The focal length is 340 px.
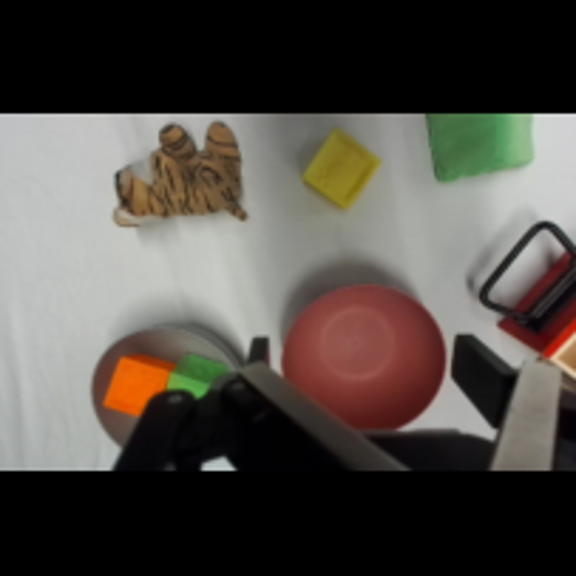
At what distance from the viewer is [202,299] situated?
422 millimetres

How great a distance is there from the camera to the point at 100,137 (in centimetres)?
38.6

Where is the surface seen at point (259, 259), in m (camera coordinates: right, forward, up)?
(-0.033, 0.407, 0.033)

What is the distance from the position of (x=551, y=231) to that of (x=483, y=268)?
7.4cm

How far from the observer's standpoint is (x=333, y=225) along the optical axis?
39.3 cm

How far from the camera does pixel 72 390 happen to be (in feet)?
1.509

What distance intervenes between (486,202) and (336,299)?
0.196m

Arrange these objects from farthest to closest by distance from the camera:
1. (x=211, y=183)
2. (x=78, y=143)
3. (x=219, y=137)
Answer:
(x=78, y=143)
(x=219, y=137)
(x=211, y=183)

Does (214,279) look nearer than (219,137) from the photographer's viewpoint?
No

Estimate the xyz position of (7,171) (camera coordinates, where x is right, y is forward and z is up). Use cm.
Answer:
(-32.0, 40.1, 13.3)

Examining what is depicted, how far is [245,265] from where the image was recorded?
409mm

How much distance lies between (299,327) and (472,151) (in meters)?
0.248

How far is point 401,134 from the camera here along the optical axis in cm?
36.7

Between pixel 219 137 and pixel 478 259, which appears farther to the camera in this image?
pixel 478 259

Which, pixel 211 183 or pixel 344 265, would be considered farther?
pixel 344 265

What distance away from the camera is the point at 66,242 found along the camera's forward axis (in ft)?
1.364

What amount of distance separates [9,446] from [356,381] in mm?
493

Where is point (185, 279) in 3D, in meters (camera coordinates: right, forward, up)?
(-0.123, 0.417, 0.010)

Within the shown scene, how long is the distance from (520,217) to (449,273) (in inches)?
3.76

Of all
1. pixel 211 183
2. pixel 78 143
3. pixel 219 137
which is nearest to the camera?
pixel 211 183

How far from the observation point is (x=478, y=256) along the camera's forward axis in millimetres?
391

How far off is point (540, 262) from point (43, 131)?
576 mm

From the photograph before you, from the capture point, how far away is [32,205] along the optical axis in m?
0.408
